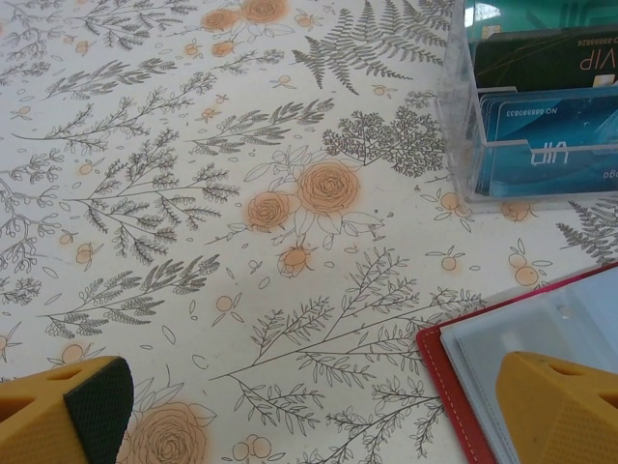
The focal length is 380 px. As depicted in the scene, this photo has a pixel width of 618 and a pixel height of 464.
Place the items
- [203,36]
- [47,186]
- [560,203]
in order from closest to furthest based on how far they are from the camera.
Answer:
[560,203], [47,186], [203,36]

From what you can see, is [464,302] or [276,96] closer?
[464,302]

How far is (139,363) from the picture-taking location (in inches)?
8.26

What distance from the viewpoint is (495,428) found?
176 mm

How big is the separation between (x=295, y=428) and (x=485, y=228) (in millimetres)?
157

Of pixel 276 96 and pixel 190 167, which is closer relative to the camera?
pixel 190 167

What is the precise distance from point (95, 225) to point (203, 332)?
4.24 inches

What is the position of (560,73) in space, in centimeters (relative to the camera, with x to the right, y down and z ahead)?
(14.6, -9.0, 21.5)

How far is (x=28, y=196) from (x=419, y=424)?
28.9 cm

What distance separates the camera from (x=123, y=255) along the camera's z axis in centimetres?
24.0

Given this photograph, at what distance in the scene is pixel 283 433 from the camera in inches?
7.48

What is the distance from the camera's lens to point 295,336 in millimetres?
210

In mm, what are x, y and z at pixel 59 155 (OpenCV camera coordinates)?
(-182, -57, 279)

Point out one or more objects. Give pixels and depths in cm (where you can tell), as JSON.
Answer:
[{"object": "card holder", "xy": [579, 330], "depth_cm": 19.0}, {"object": "clear card rack", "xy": [541, 127]}]

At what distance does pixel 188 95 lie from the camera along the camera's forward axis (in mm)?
295

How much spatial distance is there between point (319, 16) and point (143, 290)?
0.865 ft

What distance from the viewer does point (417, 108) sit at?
0.273 m

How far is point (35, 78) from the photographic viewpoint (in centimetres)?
31.7
